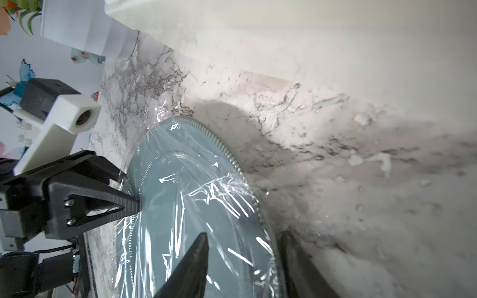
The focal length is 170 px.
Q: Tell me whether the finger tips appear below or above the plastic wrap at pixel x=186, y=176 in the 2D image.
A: In the 2D image, the finger tips are below the plastic wrap at pixel x=186, y=176.
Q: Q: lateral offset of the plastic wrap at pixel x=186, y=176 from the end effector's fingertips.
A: Roughly 4.8 cm to the left.
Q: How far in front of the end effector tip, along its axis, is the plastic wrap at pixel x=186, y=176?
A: I'd say 5.8 cm.
